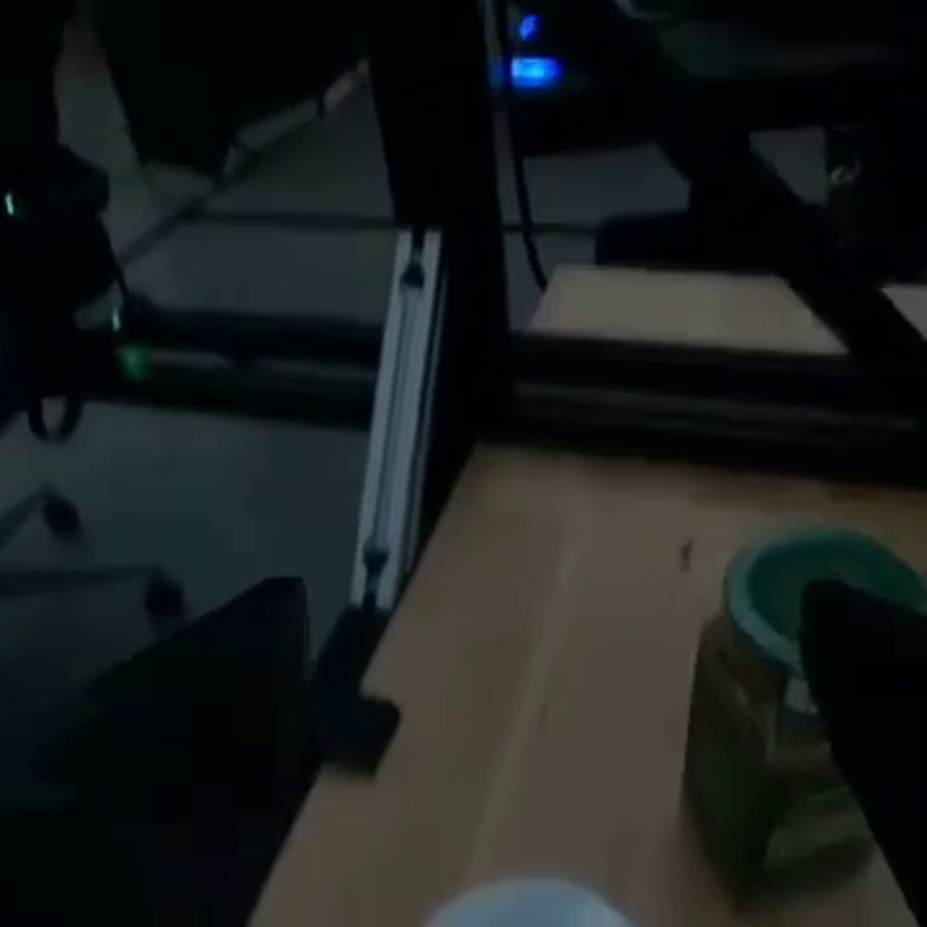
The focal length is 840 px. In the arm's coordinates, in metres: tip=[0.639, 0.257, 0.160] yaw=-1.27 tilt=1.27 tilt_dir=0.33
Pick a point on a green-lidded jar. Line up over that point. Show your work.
Green-lidded jar: pixel (766, 789)
Where the gripper would land: below the image
Error right in the image: about 0.040 m
Error up in the image: about 0.032 m
Image right, in the arm's axes = (cos(yaw), sin(yaw)) = (cos(-1.27), sin(-1.27)) = (0.296, -0.955)
Image up, in the arm's axes = (-sin(yaw), cos(yaw)) = (0.955, 0.296)
Move = error right * image right + error up * image up = 0.040 * (0.296, -0.955) + 0.032 * (0.955, 0.296) = (0.042, -0.029) m
Goal = tip + move = (0.639, 0.257) + (0.042, -0.029) = (0.681, 0.228) m
Length of the move = sqrt(0.042^2 + (-0.029)^2) = 0.051 m
Lined up already (within 0.02 m)? 0.051 >= 0.02, so no
